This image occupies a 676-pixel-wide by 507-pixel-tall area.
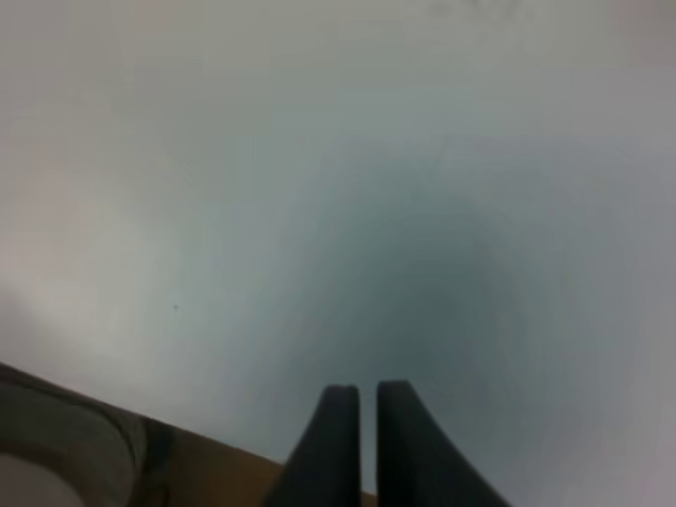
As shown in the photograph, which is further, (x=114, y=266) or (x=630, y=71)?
(x=630, y=71)

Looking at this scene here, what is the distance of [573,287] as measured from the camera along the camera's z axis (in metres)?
0.320

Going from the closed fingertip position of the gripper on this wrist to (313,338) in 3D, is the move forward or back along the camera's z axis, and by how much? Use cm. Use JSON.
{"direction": "forward", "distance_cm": 17.4}

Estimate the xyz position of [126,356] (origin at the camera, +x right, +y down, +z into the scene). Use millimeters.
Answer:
(-92, 44, 278)

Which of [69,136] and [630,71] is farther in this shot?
[630,71]

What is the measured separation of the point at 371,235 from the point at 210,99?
9.4 centimetres

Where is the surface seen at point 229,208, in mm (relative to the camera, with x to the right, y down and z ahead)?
(-49, -21, 288)

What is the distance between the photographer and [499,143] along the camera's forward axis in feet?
1.028

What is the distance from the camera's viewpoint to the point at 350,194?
29.9 centimetres

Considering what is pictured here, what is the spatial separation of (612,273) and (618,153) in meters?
0.060

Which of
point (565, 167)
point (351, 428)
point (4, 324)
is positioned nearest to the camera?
point (351, 428)

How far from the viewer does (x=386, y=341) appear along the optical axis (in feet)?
0.987

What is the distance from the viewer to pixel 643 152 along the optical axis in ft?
1.077

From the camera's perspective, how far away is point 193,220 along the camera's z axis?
0.934 feet

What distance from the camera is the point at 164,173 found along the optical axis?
0.926 feet

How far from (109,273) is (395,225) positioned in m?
0.129

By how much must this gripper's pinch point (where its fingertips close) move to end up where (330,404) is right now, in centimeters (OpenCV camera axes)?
(-0.4, -0.5, -1.4)

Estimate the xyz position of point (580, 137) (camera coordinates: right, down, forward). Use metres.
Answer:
(0.119, -0.058, 0.322)

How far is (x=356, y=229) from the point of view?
11.78 inches

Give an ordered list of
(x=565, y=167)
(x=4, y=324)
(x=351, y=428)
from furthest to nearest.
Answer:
(x=565, y=167) > (x=4, y=324) > (x=351, y=428)

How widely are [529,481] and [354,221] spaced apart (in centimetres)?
15.2

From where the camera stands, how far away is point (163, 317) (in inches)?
11.09

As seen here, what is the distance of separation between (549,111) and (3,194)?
25.1 centimetres

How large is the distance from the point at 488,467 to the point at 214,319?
0.485 ft

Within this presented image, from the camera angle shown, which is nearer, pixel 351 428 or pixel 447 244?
pixel 351 428

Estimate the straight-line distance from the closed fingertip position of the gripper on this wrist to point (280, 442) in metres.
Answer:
0.181

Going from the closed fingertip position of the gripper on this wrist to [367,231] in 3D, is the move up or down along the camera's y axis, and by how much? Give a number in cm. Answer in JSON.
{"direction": "up", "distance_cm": 4.1}
